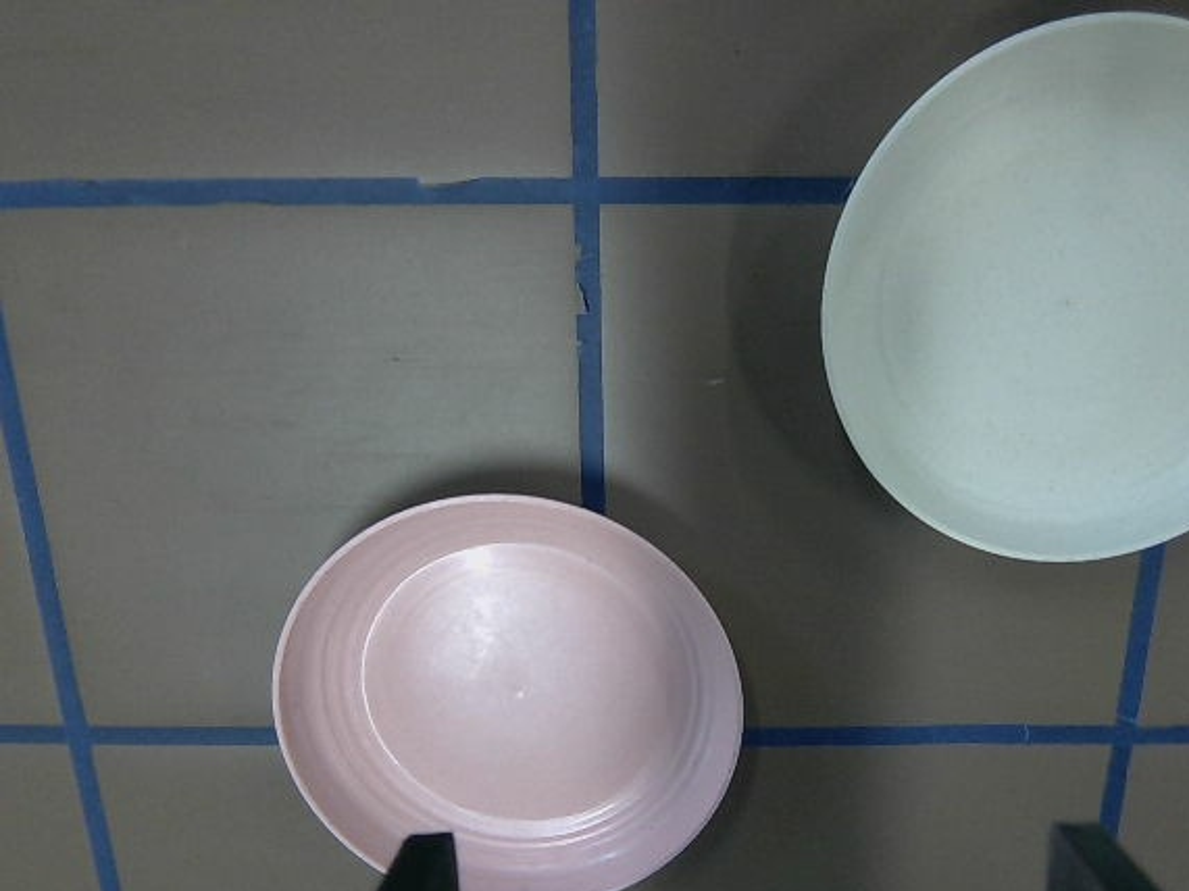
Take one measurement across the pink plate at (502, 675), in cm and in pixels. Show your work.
Real size ≈ 20.7 cm
Edge pixels: (292, 614), (725, 785)
Size in the image = √((725 − 292)² + (785 − 614)²) = 466 px
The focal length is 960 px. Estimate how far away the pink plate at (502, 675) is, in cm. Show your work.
Depth = focal length × real size ÷ size in the image = 960 × 20.7 ÷ 466 = 42.6 cm
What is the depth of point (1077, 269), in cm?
37.6
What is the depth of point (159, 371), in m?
0.398
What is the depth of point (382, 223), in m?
0.379
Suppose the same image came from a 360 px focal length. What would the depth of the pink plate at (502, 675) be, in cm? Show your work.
Depth = focal length × real size ÷ size in the image = 360 × 20.7 ÷ 466 = 16.0 cm
